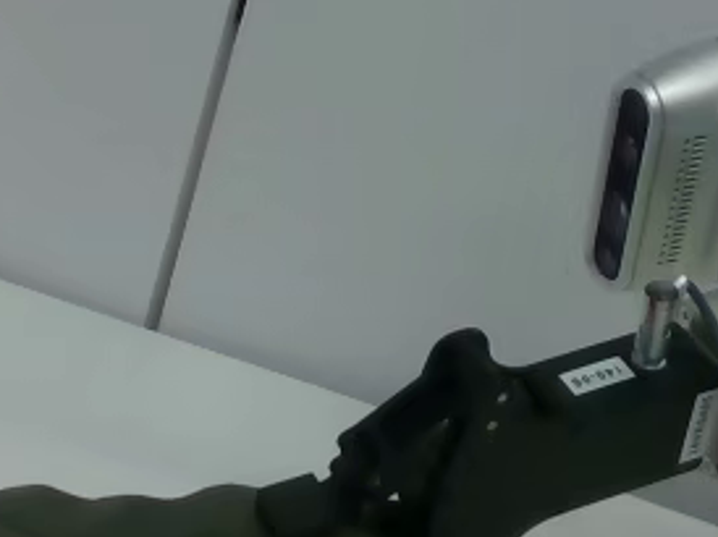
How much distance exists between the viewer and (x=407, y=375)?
800 mm

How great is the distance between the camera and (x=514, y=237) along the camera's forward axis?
781 millimetres

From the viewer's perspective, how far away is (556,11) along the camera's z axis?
2.484 ft

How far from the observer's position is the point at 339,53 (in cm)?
77.7

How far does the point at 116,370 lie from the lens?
72.4 cm

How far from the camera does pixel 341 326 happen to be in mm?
802

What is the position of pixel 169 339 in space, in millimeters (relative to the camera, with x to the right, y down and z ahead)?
(-96, 36, 801)

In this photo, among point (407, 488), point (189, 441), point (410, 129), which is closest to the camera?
point (407, 488)

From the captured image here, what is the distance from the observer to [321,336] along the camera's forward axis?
2.640 ft

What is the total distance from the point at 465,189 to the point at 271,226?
0.098 metres

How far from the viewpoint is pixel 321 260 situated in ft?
2.618

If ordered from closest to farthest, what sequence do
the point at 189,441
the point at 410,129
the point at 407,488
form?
the point at 407,488, the point at 189,441, the point at 410,129

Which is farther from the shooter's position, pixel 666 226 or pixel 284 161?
pixel 284 161

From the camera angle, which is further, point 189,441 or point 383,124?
point 383,124

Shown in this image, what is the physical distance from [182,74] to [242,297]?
0.117 metres

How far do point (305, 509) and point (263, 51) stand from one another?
317mm

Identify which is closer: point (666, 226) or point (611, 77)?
point (666, 226)

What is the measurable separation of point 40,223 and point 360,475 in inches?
13.63

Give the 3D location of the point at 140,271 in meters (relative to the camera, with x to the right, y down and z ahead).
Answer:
(-0.112, 0.001, 0.814)

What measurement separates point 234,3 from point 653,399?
345 millimetres

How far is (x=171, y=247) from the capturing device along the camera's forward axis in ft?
2.654

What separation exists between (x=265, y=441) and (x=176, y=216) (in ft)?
0.527

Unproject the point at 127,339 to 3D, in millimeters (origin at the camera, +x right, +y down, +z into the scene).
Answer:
(-114, 35, 779)
